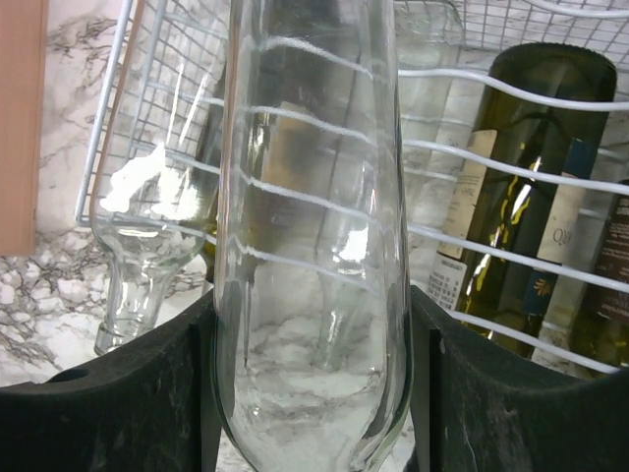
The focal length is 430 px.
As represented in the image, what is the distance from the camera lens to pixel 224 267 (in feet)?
0.416

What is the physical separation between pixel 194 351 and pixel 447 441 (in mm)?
57

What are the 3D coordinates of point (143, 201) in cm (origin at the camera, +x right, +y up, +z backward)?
(-9.1, 1.9, -23.4)

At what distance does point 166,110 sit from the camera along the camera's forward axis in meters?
0.246

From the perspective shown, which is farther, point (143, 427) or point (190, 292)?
point (190, 292)

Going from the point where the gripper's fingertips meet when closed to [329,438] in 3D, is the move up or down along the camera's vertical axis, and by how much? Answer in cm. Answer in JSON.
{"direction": "down", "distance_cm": 3.6}

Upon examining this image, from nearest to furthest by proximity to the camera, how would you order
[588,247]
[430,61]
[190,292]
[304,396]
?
[304,396]
[588,247]
[430,61]
[190,292]

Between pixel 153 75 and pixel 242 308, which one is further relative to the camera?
pixel 153 75

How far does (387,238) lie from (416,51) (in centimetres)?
25.6

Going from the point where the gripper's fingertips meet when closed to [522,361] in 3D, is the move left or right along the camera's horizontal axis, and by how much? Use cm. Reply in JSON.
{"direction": "right", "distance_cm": 3.7}

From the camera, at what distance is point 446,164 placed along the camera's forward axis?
12.71 inches

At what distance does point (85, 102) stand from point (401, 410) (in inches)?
17.58

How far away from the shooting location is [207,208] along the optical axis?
247 millimetres

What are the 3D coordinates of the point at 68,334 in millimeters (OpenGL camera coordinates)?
(-248, -100, -440)

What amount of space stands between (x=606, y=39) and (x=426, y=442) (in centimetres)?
31.9

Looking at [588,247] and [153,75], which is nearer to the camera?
[153,75]

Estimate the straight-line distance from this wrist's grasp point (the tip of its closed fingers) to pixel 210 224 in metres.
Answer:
0.121

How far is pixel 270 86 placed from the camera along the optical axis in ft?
0.446

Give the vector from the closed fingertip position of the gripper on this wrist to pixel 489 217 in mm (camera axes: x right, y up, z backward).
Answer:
(97, 30, -88)

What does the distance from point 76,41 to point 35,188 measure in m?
0.156

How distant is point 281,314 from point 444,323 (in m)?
0.044

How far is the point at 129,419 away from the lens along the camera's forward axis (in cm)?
6.7

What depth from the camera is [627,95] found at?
28.2 cm

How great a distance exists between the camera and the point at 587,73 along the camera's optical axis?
0.735ft

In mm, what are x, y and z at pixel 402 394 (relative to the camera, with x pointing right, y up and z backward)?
(25, -46, -121)

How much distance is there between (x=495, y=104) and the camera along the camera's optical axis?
246 mm

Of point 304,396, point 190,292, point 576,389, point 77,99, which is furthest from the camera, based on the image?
point 77,99
